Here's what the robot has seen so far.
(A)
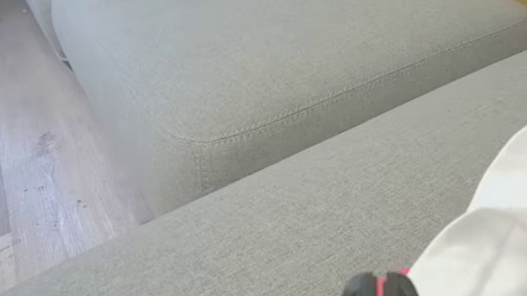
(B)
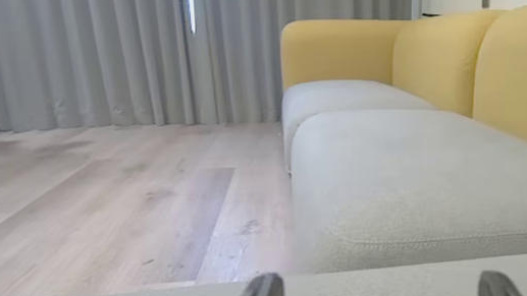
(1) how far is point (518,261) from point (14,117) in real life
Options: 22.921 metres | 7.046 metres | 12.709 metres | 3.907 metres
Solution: 3.907 metres
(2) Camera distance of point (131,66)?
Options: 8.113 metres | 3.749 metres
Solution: 3.749 metres
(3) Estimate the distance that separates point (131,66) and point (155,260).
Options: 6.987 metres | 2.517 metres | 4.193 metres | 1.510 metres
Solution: 2.517 metres
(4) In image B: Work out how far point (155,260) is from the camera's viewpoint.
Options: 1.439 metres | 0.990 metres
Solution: 1.439 metres
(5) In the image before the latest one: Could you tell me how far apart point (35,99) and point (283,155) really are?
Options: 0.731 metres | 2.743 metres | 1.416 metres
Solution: 1.416 metres
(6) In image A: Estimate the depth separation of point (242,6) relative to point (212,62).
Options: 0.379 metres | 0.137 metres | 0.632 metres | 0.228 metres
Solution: 0.137 metres
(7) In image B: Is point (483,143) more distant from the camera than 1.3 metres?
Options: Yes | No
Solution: No
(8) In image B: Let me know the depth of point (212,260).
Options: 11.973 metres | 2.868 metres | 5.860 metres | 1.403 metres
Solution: 1.403 metres
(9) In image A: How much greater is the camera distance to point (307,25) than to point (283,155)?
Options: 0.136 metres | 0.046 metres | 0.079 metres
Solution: 0.136 metres
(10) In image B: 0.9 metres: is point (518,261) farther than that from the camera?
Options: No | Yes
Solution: No
